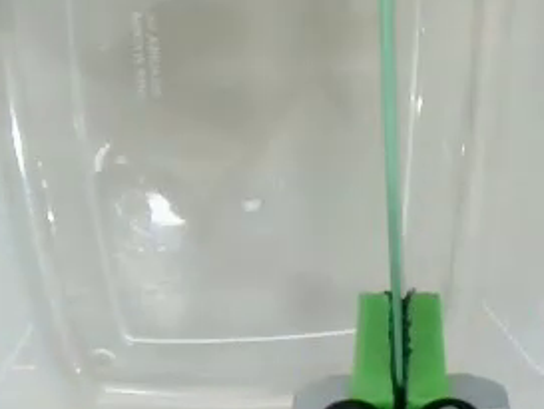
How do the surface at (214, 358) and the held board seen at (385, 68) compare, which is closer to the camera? The held board seen at (385, 68)
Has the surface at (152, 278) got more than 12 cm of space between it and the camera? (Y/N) Y
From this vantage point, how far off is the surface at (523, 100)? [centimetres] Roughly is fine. About 24 cm
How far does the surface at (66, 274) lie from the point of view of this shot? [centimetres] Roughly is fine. About 27 cm
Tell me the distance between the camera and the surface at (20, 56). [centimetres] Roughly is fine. About 23 cm
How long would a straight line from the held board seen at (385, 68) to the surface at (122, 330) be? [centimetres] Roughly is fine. About 15 cm
